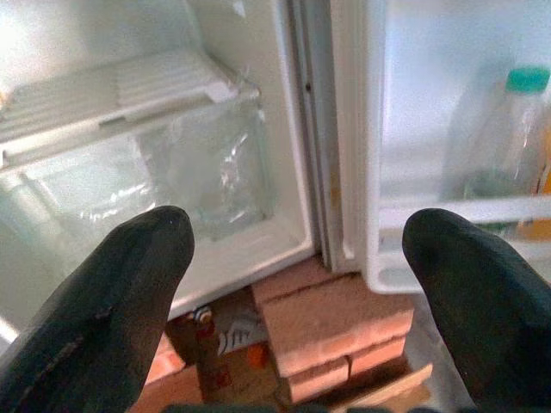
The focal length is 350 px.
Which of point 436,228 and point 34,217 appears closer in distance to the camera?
point 436,228

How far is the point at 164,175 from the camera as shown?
47.4 cm

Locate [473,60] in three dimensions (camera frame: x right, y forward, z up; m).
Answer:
(0.174, 0.307, 0.130)

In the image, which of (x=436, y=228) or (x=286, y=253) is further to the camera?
(x=286, y=253)

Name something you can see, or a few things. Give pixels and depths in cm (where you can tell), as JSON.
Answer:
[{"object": "clear crisper drawer", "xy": [130, 184]}, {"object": "bricks", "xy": [337, 323], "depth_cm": 48.0}]

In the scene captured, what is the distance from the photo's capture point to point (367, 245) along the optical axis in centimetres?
36.3

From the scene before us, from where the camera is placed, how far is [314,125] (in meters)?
0.37

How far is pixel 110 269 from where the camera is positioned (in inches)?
2.52

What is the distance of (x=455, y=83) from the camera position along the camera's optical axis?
321 mm

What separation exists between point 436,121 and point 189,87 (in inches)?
11.20

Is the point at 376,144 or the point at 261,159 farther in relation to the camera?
the point at 261,159

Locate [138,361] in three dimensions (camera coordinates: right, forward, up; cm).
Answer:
(-2.8, 7.0, -3.1)

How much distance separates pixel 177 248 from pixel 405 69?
0.30 meters

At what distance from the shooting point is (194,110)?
1.411 feet

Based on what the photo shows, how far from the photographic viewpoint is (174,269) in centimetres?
9.0

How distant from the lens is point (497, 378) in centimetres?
6.6

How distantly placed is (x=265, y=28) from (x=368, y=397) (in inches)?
20.18
